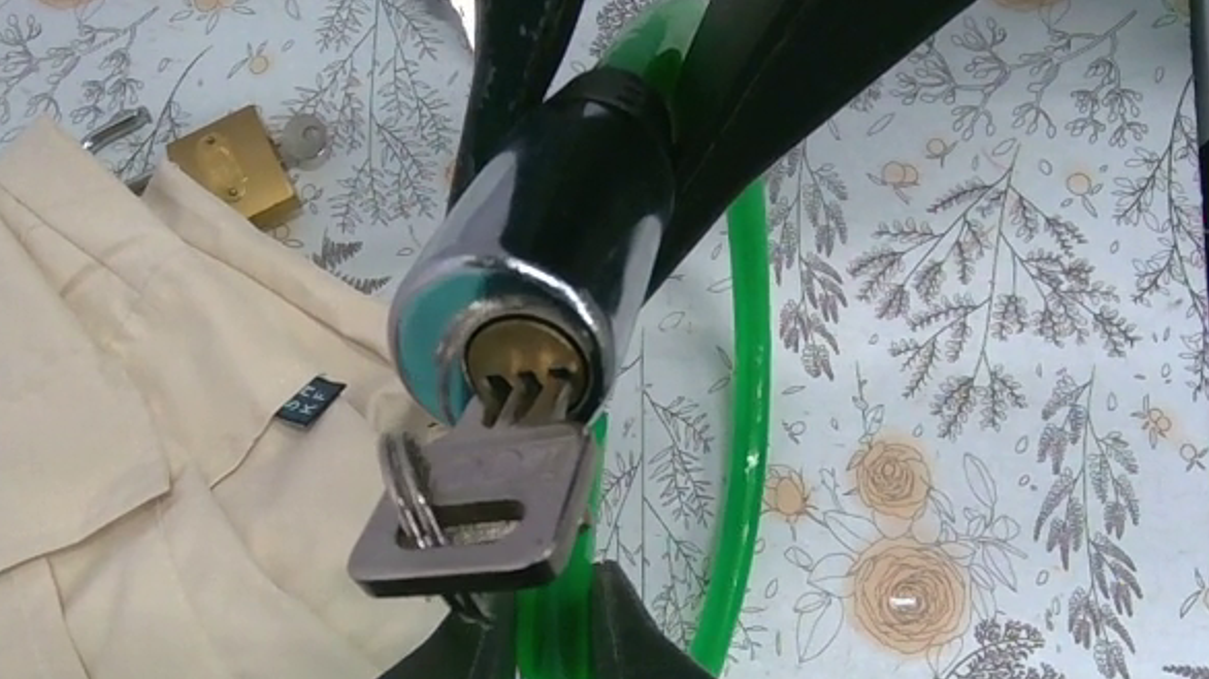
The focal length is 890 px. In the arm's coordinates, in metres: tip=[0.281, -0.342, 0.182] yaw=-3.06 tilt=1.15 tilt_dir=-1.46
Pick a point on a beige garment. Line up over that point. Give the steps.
Beige garment: at (25, 531)
Where the gripper would land: (554, 575)
Error right in the picture ≈ -0.167 m
Error up in the picture ≈ 0.029 m
Picture right, in the arm's axes = (cos(yaw), sin(yaw)) = (cos(-3.06), sin(-3.06)) = (-0.997, -0.082)
Picture up, in the arm's axes = (-sin(yaw), cos(yaw)) = (0.082, -0.997)
Move = error right × picture right + error up × picture up = -0.167 × (-0.997, -0.082) + 0.029 × (0.082, -0.997) = (0.169, -0.015) m
Goal = tip + move = (0.281, -0.342) + (0.169, -0.015) = (0.450, -0.357) m
Length of the move = √(0.169² + (-0.015)²) = 0.170 m
Lined up to begin with (within 0.02 m)? 0.170 ≥ 0.02, so no
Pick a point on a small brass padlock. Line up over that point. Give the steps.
Small brass padlock: at (225, 153)
Where the gripper would land: (554, 575)
Error right in the picture ≈ -0.140 m
Error up in the picture ≈ 0.186 m
Picture right, in the arm's axes = (cos(yaw), sin(yaw)) = (cos(-3.06), sin(-3.06)) = (-0.997, -0.082)
Picture up, in the arm's axes = (-sin(yaw), cos(yaw)) = (0.082, -0.997)
Move = error right × picture right + error up × picture up = -0.140 × (-0.997, -0.082) + 0.186 × (0.082, -0.997) = (0.155, -0.174) m
Goal = tip + move = (0.281, -0.342) + (0.155, -0.174) = (0.436, -0.516) m
Length of the move = √(0.155² + (-0.174)²) = 0.233 m
Lined up to begin with (within 0.02 m)? 0.233 ≥ 0.02, so no
